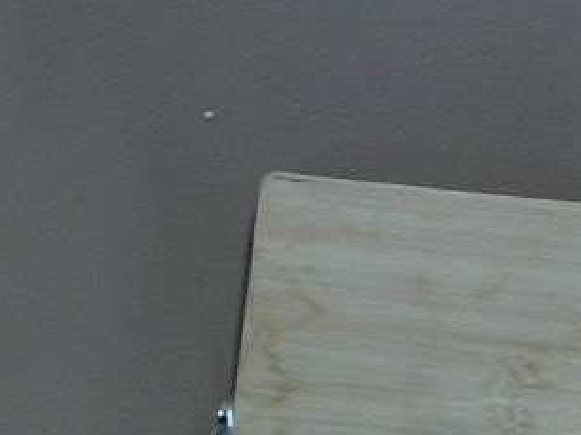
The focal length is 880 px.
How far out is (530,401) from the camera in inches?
9.15

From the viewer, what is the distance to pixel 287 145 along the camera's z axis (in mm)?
254

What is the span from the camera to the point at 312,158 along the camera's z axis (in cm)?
25.4

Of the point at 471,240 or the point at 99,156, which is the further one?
the point at 99,156

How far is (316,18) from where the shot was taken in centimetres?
25.3

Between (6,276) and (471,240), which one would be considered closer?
(471,240)

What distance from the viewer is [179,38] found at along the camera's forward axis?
0.26m

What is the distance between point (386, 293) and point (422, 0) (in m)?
0.09

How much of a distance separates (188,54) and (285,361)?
0.09 meters

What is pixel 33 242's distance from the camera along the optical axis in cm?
26.0

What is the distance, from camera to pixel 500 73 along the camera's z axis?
0.25m

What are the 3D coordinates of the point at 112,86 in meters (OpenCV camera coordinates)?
(-0.051, -0.038, 0.258)

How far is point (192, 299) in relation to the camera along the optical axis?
0.842ft

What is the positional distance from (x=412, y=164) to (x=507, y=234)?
36 millimetres

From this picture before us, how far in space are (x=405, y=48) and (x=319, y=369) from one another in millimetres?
94

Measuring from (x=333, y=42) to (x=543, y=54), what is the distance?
0.06m

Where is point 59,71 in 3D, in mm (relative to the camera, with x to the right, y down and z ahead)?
(-67, -43, 259)

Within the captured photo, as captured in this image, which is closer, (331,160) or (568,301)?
(568,301)

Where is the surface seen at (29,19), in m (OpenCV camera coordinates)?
(-0.076, -0.058, 0.259)

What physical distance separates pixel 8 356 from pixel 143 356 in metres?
0.04

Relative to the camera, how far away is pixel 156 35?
0.843 ft
